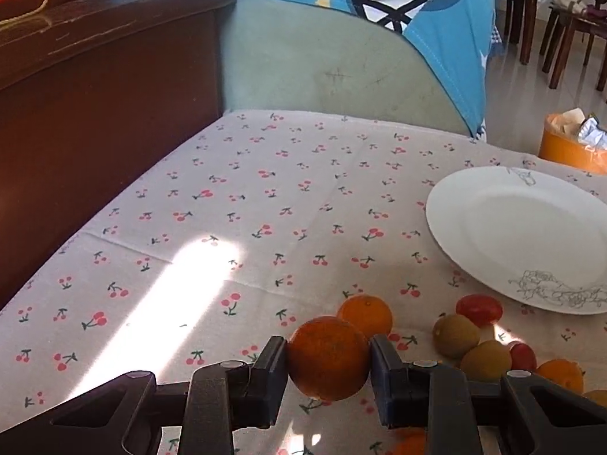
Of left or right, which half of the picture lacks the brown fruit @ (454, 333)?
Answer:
Left
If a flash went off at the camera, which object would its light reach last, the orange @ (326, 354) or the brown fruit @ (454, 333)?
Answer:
The brown fruit
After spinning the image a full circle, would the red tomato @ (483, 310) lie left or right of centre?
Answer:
Right
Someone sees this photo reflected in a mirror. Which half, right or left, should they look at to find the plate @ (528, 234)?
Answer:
Left
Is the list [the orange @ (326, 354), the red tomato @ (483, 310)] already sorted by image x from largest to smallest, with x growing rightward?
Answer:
No
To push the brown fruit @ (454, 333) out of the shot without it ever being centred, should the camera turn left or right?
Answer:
Left
